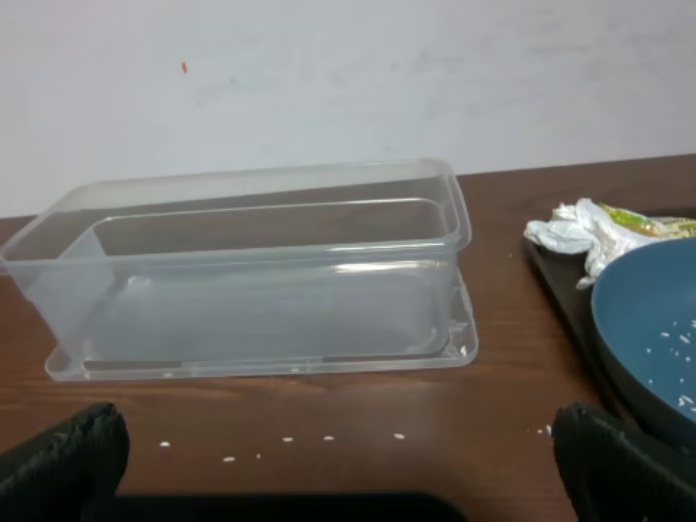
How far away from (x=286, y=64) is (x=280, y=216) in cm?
24.6

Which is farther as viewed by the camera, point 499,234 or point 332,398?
point 499,234

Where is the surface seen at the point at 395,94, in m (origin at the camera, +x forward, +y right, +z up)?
(0.561, 0.056, 0.197)

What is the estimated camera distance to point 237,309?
1.040 feet

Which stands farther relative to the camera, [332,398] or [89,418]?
[332,398]

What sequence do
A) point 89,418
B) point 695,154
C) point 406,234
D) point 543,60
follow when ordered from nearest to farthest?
point 89,418 → point 406,234 → point 543,60 → point 695,154

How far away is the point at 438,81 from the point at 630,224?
0.867ft

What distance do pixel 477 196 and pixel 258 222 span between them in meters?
0.282

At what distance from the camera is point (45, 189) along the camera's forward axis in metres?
0.622

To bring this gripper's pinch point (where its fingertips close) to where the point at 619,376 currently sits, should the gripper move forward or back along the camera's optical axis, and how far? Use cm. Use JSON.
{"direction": "forward", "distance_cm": 16.2}

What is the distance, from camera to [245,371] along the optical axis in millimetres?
342

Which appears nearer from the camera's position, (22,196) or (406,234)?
(406,234)

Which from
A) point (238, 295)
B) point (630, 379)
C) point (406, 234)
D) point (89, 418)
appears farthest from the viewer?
point (406, 234)

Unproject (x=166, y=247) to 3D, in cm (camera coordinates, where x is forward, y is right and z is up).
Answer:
(41.1, -16.1, 1.2)

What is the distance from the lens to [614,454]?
0.243ft

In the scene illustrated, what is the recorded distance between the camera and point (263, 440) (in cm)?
29.1

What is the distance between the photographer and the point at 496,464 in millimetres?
262

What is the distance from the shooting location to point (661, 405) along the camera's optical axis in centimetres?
22.9

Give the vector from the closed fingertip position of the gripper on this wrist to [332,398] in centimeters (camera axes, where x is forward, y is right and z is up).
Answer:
(22.1, -0.7, -5.8)

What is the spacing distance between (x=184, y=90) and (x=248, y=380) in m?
0.384

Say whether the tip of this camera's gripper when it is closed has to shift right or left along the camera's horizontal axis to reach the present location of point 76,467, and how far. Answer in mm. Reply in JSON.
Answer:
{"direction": "left", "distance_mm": 45}

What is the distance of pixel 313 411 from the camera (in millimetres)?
308

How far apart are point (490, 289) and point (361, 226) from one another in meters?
0.123

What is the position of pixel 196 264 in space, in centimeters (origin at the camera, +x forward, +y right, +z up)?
(28.7, -9.3, -0.2)

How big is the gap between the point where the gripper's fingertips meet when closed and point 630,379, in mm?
216

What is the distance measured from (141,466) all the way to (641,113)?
0.640m

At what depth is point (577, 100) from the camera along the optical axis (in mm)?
566
